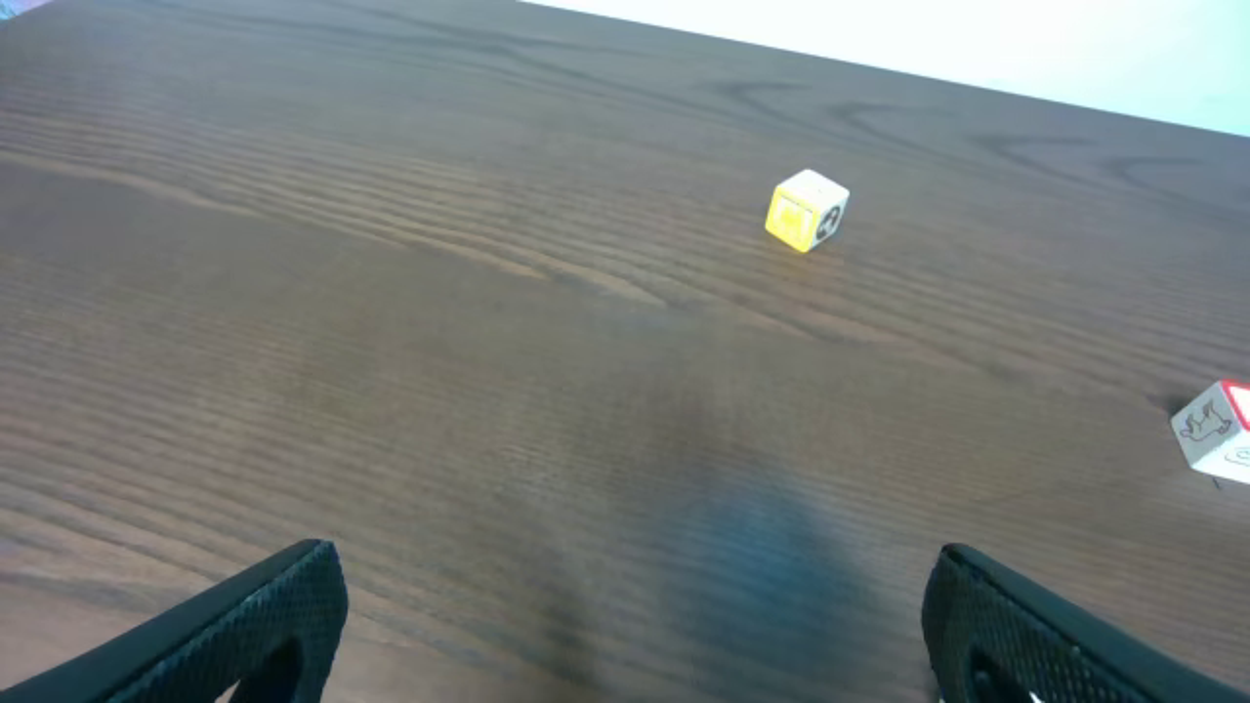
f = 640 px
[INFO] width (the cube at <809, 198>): 4.1 centimetres
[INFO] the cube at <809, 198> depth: 34.2 centimetres
